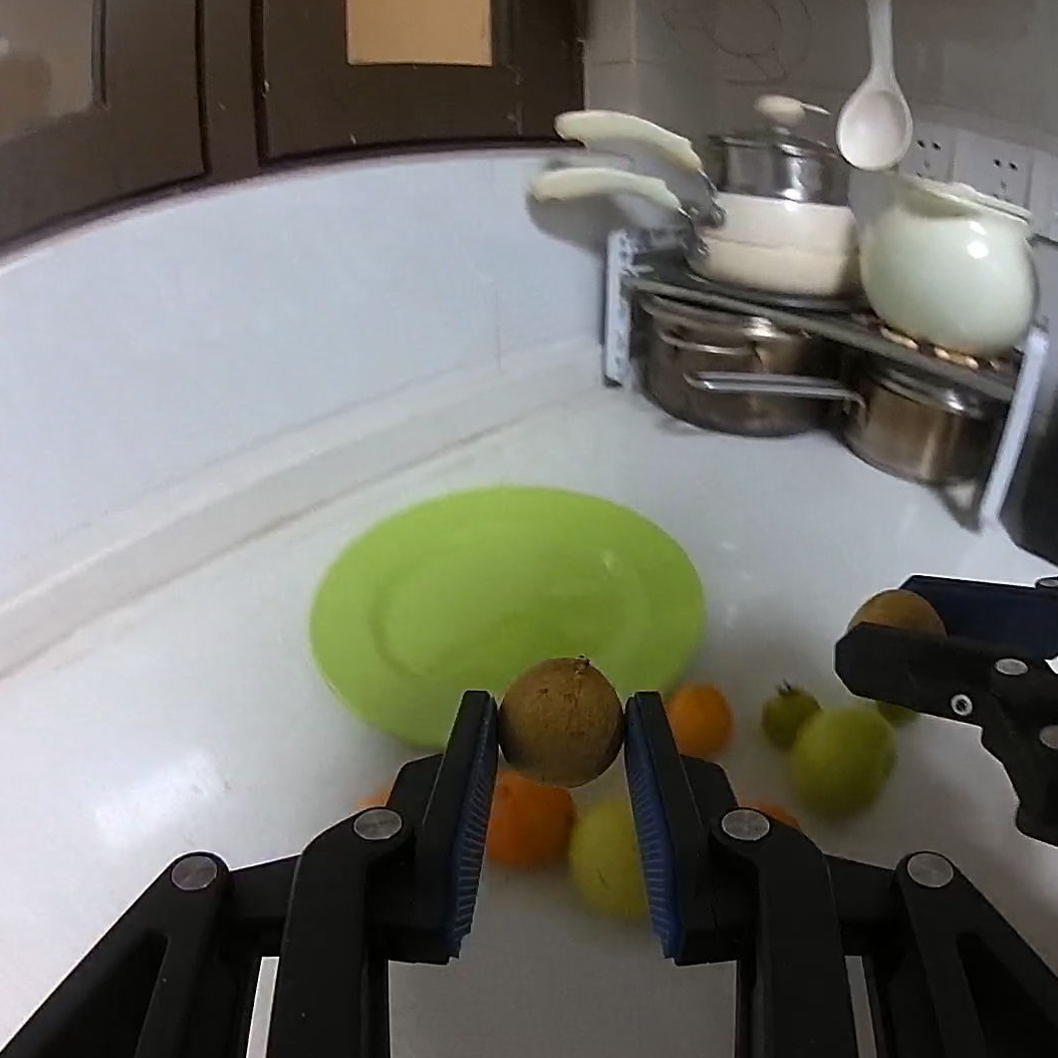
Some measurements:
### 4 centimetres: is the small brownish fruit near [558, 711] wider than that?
no

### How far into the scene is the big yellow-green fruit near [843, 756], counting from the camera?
Measured from the camera, the big yellow-green fruit near [843, 756] is 22.2 centimetres away.

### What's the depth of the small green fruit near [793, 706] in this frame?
In this image, the depth of the small green fruit near [793, 706] is roughly 26.8 centimetres.

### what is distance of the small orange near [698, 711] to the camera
From the viewpoint of this photo, the small orange near [698, 711] is 26.5 centimetres away.

